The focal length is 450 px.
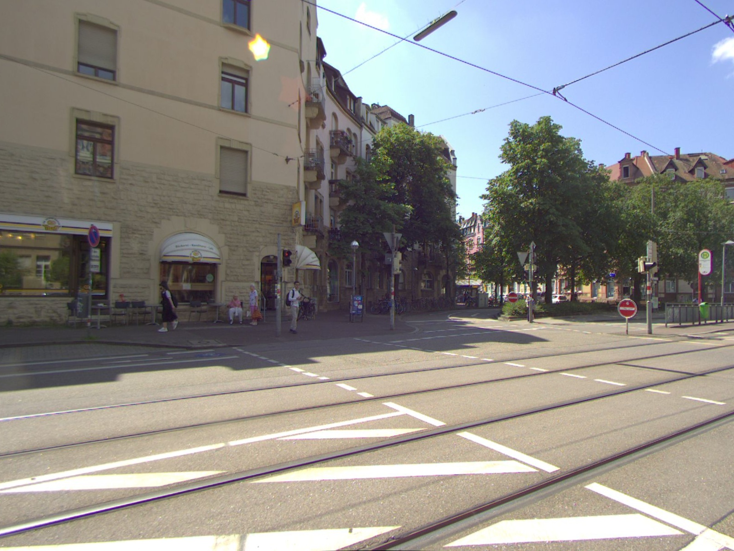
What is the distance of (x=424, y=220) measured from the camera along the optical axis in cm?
3571

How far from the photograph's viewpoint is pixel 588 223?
35609 mm

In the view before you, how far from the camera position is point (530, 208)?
32.0 metres

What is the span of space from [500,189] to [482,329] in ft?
49.0

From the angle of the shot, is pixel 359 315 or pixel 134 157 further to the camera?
pixel 359 315

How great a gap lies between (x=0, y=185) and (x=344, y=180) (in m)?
15.4

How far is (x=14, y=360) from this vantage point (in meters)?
10.2

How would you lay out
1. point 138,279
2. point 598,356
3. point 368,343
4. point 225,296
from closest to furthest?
point 598,356
point 368,343
point 138,279
point 225,296

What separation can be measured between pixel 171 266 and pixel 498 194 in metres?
20.8

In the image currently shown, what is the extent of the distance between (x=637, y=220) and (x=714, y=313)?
13.4 metres

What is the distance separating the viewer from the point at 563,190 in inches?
1167

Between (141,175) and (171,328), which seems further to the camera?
(141,175)

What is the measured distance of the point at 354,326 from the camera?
17.9 meters

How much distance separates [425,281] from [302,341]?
157ft

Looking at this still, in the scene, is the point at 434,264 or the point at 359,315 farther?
the point at 434,264

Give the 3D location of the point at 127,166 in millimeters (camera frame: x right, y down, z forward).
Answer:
(-8931, -3905, 17163)

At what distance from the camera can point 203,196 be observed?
61.2 ft

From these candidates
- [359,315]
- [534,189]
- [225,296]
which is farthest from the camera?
[534,189]

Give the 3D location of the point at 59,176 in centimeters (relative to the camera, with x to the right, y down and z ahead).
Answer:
(-1066, -329, 1601)

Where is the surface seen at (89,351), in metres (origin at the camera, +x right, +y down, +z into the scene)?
(-6.87, 1.80, 11.37)

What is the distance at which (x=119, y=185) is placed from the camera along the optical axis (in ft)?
55.8

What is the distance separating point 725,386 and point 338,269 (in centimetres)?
2941

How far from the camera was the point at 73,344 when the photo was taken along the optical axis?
481 inches
